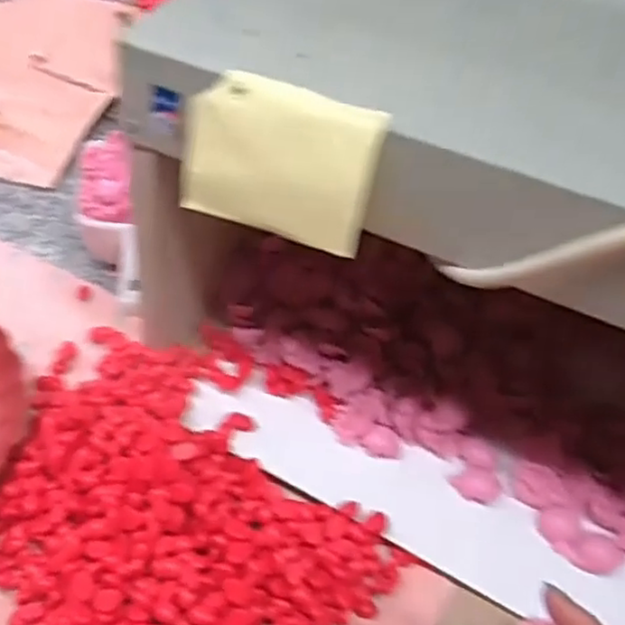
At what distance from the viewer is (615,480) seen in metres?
0.512

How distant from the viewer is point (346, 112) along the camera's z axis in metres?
0.330

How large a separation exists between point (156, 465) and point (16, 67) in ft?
2.024

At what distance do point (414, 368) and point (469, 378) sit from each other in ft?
0.162

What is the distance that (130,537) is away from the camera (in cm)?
41.4

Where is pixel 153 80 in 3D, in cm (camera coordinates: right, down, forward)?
(-8.9, -12.5, 37.1)

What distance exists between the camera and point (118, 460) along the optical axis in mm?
439

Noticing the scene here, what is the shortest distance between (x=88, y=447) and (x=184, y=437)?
6.8cm

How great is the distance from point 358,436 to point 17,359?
26.8cm

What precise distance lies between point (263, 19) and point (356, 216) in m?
0.170

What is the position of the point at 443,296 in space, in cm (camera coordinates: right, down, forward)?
(10.8, -1.1, 60.9)

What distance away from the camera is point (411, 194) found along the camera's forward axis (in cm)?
36.2

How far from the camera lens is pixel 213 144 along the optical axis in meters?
0.359

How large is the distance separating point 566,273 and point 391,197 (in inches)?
3.66

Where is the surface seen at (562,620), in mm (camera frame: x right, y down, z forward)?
(115, 146, 327)

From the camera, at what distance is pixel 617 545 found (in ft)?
1.579

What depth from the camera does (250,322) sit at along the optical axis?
55.0 cm

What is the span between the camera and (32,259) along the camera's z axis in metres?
0.624
